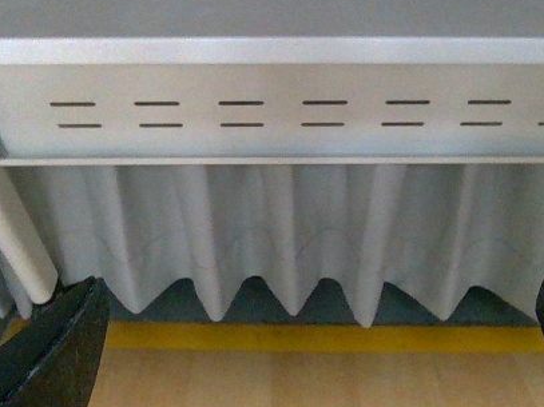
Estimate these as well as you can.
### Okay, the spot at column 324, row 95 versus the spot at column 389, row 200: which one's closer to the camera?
The spot at column 324, row 95.

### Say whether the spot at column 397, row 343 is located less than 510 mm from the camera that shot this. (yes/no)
No.

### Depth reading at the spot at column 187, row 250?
Around 771 mm.

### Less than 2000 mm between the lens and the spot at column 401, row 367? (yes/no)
Yes.

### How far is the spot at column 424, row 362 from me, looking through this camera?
Around 810 mm.

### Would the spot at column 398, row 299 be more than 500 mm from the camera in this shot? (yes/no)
Yes.

